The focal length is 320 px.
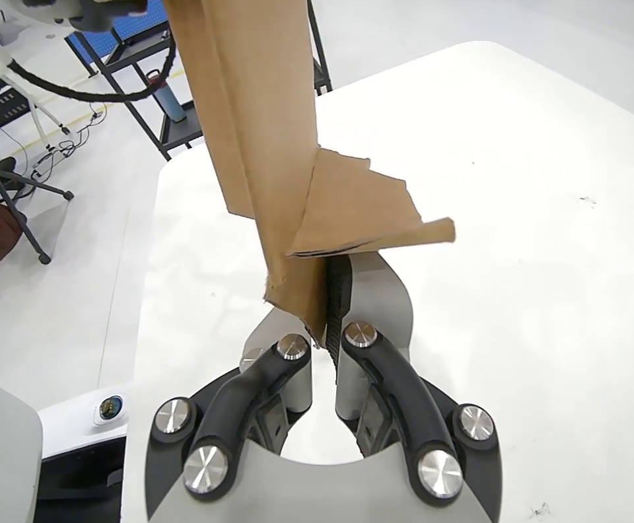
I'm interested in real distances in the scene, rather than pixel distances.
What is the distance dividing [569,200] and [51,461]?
3.101ft

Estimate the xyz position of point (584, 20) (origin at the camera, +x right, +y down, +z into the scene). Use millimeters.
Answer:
(1537, -1393, 1591)

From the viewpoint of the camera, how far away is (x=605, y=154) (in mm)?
293

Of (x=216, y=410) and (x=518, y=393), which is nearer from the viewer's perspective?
(x=216, y=410)

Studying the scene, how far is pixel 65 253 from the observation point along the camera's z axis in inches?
60.90

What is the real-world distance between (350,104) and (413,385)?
19.48 inches

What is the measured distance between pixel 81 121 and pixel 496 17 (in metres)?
3.18

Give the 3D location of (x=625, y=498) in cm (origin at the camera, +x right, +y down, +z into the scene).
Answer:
(17.7, 13.7, 15.8)

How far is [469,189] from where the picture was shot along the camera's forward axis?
0.32 meters

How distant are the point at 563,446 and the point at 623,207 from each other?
8.54 inches

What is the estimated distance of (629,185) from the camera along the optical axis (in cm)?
26.6

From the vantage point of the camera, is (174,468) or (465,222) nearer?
(174,468)

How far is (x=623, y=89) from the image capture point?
3.975 ft

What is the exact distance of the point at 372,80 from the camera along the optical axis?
0.51 meters

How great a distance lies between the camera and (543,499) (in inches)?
6.76

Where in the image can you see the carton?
[253, 111]

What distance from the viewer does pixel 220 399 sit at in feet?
0.23

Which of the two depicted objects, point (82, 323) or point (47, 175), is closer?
point (82, 323)
